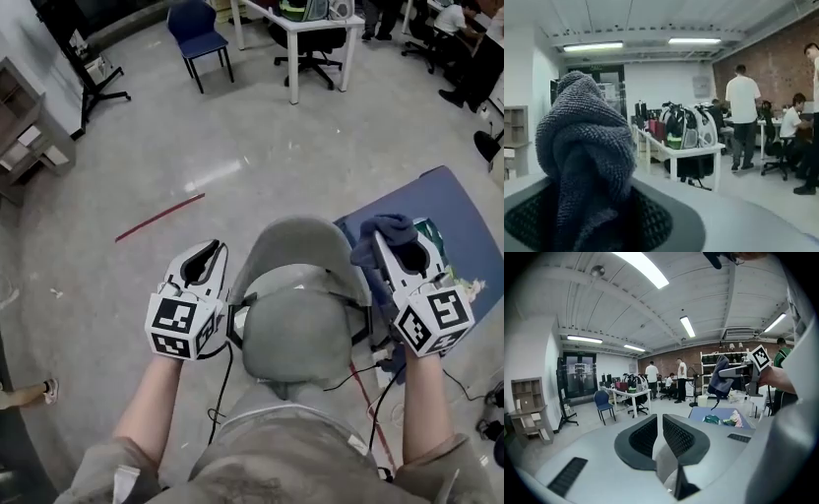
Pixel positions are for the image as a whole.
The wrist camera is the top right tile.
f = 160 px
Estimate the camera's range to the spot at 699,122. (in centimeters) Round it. 176cm
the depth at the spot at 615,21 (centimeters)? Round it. 258cm
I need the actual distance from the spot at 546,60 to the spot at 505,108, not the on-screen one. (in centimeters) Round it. 135cm
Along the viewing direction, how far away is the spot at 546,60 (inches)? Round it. 95in
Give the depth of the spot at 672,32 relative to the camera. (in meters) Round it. 3.40m
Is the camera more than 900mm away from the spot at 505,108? Yes
